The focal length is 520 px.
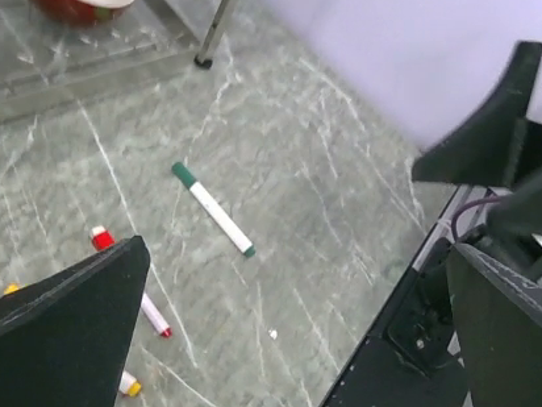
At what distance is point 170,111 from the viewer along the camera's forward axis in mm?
588

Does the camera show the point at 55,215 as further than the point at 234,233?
No

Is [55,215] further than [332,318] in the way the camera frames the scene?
No

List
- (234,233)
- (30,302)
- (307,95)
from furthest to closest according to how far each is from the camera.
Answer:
(307,95)
(234,233)
(30,302)

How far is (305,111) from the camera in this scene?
70.5cm

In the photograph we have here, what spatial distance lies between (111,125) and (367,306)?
0.33 metres

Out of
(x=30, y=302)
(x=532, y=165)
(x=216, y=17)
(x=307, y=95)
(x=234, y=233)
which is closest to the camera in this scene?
(x=30, y=302)

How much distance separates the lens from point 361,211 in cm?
63.8

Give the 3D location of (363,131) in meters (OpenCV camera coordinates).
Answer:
(0.136, -0.105, 0.740)

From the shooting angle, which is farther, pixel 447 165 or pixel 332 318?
pixel 332 318

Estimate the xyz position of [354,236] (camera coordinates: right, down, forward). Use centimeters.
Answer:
(9.9, 3.9, 60.5)

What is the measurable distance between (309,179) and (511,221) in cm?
39.9

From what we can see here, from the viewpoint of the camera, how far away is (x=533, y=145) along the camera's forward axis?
32.0 cm

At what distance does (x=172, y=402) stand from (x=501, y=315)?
14.03 inches

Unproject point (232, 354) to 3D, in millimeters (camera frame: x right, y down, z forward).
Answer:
(-33, 131, 454)

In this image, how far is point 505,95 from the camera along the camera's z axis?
0.32 metres

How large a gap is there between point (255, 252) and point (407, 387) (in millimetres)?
204

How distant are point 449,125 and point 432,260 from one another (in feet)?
0.85

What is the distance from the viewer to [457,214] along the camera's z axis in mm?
706

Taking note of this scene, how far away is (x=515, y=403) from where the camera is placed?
0.309 ft

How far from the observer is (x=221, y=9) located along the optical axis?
0.59 meters

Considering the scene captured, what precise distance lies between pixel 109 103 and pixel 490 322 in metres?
0.51

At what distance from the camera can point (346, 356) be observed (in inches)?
19.86
